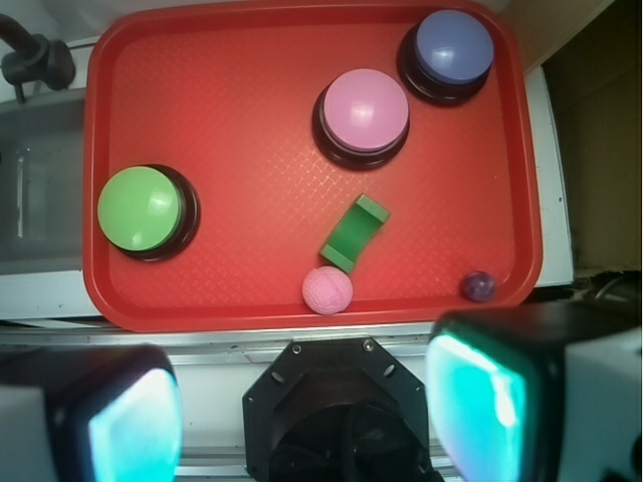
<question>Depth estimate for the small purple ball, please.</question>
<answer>Around 27.8 centimeters</answer>
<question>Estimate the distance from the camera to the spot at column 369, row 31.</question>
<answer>Around 31.1 centimeters</answer>
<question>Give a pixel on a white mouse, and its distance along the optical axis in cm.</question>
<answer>Not visible</answer>
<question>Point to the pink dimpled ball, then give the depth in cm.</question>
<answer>column 328, row 289, 27.1 centimeters</answer>
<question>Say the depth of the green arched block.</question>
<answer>Around 28.4 centimeters</answer>
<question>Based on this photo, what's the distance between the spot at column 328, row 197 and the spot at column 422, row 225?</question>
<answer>Around 8.9 centimeters</answer>
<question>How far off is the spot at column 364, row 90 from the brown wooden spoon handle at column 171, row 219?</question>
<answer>Not in this picture</answer>
